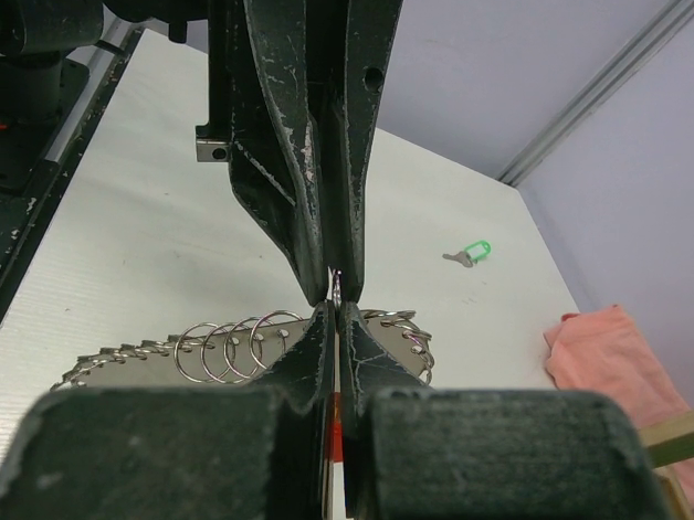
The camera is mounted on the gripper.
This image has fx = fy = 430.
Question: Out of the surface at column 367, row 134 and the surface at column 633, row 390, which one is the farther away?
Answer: the surface at column 633, row 390

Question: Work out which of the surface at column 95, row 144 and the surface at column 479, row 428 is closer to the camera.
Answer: the surface at column 479, row 428

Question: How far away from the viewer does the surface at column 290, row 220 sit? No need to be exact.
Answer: 17 cm

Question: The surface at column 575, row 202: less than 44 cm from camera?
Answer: no

